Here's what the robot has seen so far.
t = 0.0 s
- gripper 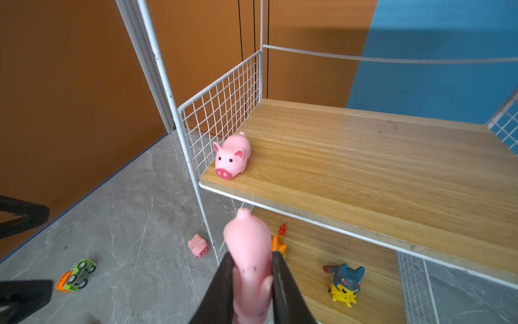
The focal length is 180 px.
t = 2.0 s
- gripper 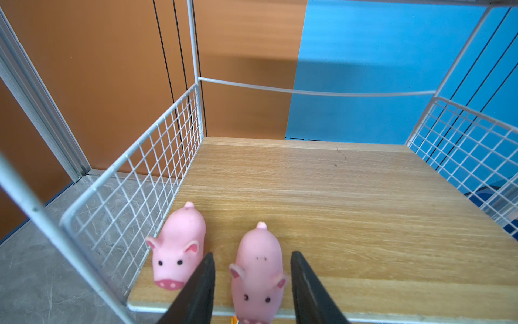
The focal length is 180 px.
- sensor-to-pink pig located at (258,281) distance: 3.8 inches
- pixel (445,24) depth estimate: 12.1 inches
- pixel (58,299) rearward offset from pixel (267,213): 5.8 inches
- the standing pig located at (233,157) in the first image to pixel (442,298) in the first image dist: 17.0 inches
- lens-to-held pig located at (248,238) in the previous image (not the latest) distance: 3.5 inches
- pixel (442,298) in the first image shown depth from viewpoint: 12.1 inches
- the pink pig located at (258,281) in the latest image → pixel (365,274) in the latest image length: 3.2 inches
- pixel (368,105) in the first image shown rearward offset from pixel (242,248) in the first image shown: 13.0 inches
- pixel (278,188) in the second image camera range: 7.4 inches
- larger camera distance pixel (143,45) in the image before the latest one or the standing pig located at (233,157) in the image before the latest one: pixel (143,45) in the image before the latest one
